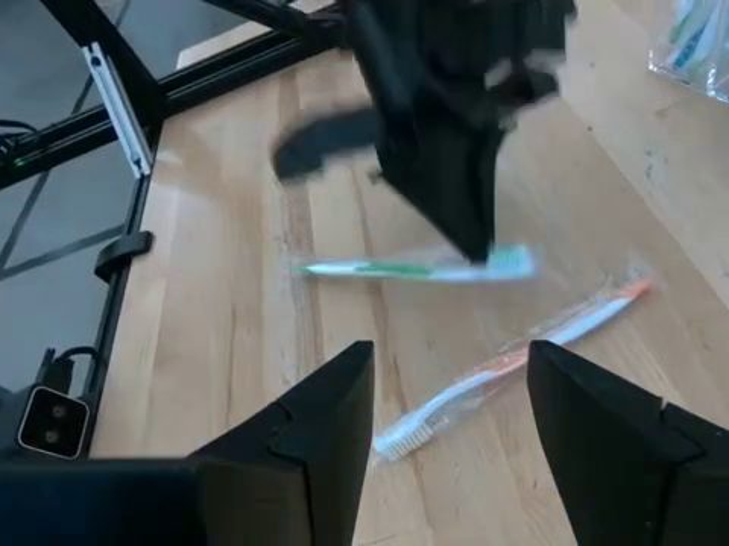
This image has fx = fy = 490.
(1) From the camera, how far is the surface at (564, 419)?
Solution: 8.4 centimetres
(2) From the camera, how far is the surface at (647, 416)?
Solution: 6.6 centimetres
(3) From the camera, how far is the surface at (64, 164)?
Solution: 71.3 centimetres
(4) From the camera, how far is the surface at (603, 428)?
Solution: 7.1 centimetres
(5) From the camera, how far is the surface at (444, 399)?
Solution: 27.9 centimetres
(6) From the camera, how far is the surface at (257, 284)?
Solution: 39.7 centimetres
